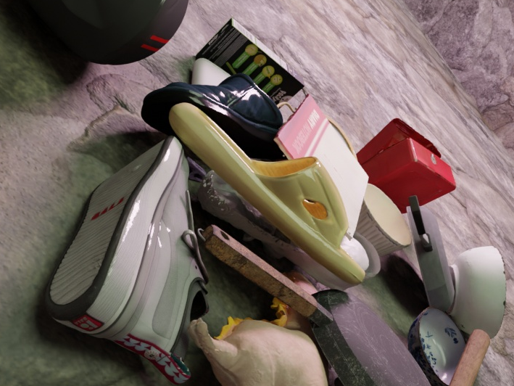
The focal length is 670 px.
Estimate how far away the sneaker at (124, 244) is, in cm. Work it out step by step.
Edges: (171, 136), (171, 382)
Real size across the line of sight ≈ 21.9 cm
Size in the image = 382 - 136 = 246 px
Depth = focal length · real size / size in the image = 670 · 21.9 / 246 = 59.6 cm
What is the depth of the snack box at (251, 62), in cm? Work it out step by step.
Edges: (215, 33), (292, 97)
Real size across the line of sight ≈ 15.0 cm
Size in the image = √((292 - 215)² + (97 - 33)²) = 100 px
Depth = focal length · real size / size in the image = 670 · 15.0 / 100 = 100.5 cm
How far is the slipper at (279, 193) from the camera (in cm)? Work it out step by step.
Edges: (175, 104), (365, 275)
Real size across the line of sight ≈ 26.2 cm
Size in the image = √((365 - 175)² + (275 - 104)²) = 256 px
Depth = focal length · real size / size in the image = 670 · 26.2 / 256 = 68.6 cm
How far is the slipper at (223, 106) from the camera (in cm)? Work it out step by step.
Edges: (141, 116), (285, 157)
Real size across the line of sight ≈ 18.0 cm
Size in the image = √((285 - 141)² + (157 - 116)²) = 150 px
Depth = focal length · real size / size in the image = 670 · 18.0 / 150 = 80.4 cm
